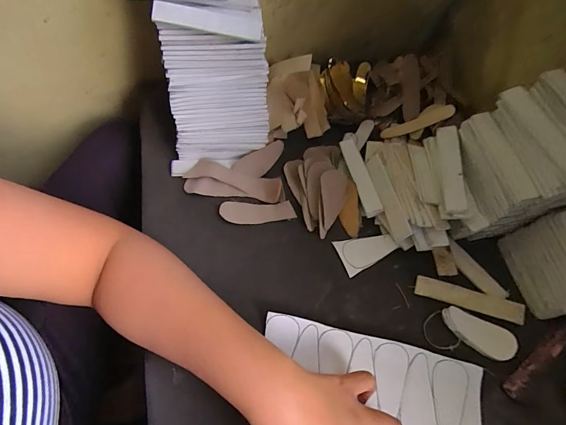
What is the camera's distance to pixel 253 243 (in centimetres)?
37.6

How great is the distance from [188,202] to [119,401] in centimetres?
30.8

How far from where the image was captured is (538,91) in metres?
0.35

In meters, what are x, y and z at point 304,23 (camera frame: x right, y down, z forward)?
(0.029, -0.265, 0.482)

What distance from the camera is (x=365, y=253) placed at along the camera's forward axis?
15.38 inches

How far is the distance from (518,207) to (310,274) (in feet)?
0.70

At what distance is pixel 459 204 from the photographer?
1.198 ft

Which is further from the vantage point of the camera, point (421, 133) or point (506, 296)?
point (421, 133)

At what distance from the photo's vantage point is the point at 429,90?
18.13 inches

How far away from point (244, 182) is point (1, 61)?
1.156 ft

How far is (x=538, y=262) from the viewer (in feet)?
1.21

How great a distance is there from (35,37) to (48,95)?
87 mm

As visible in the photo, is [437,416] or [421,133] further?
[421,133]

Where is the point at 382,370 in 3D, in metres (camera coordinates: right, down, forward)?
(0.094, 0.151, 0.335)

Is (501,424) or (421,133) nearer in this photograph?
(501,424)

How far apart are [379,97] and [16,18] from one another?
462 millimetres

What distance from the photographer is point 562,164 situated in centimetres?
32.7

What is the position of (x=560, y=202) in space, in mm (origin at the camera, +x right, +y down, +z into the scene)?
(262, -10, 347)

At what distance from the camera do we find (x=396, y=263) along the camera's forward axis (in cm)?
38.9

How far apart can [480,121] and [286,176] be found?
216 millimetres

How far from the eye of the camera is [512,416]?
13.05 inches
